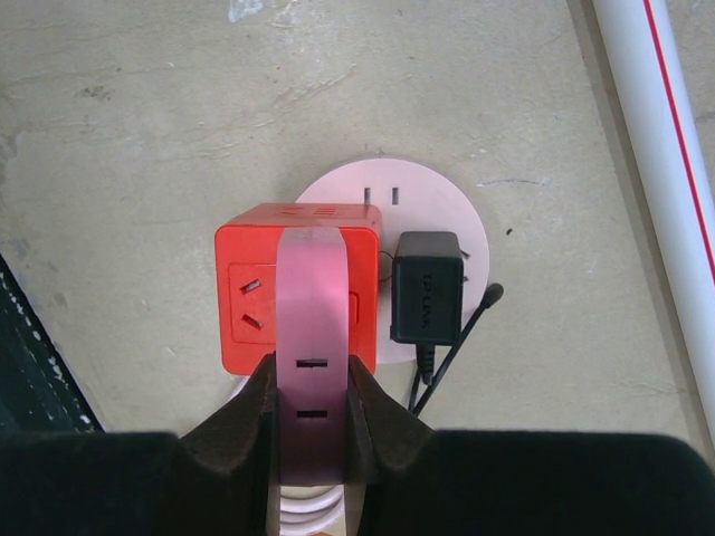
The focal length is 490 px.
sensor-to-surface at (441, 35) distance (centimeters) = 23.8
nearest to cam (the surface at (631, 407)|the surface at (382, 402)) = surface at (382, 402)
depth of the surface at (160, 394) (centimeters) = 27.8
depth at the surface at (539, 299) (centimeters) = 27.2
